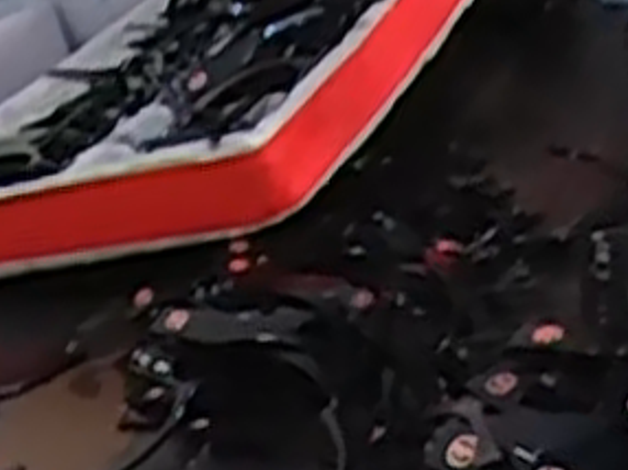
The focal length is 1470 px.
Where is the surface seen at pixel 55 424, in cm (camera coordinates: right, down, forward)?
(-13.1, 9.6, 75.3)

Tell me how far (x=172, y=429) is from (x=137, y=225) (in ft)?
0.543

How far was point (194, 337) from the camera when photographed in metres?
0.743

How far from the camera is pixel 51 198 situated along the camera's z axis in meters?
0.857

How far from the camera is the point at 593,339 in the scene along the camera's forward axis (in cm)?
57.0

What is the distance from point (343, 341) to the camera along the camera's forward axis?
704mm

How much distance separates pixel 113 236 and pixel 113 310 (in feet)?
0.145

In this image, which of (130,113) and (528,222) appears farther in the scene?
(130,113)

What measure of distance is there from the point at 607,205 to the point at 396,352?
208 mm

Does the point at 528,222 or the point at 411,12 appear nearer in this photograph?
the point at 528,222

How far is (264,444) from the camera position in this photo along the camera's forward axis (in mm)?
682

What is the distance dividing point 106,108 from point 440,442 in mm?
527

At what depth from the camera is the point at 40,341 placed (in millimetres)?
897

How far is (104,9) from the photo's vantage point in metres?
1.297

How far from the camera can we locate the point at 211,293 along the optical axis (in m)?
0.774

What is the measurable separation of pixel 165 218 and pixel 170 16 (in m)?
0.398

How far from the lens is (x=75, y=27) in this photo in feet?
4.356

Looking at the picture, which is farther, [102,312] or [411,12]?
[411,12]

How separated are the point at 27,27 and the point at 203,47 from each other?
306 millimetres

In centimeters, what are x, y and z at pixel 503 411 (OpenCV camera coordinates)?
(7.1, 6.6, 55.1)

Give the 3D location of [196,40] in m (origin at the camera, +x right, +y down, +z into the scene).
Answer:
(-0.085, -0.141, 1.064)
